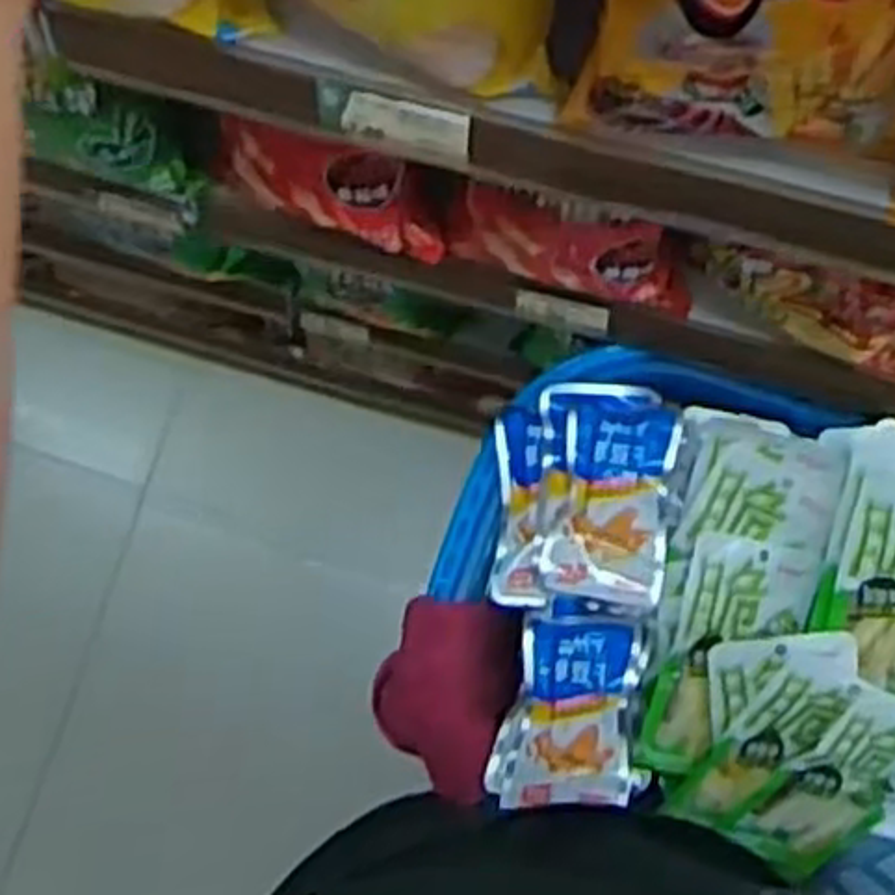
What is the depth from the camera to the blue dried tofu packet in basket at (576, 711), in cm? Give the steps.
Edge pixels: (564, 615), (564, 805)
Physical size parallel to the image plane ~ 11.4 cm
Apparent size = 805 - 615 = 190 px
Focal length ~ 1300 px
Depth = focal length * physical size / apparent size = 1300 * 11.4 / 190 = 78.0 cm
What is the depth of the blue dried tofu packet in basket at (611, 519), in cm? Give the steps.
Edge pixels: (627, 405), (597, 600)
Physical size parallel to the image plane ~ 12.0 cm
Apparent size = sqrt((627 - 597)**2 + (600 - 405)**2) = 197 px
Depth = focal length * physical size / apparent size = 1300 * 12.0 / 197 = 79.2 cm
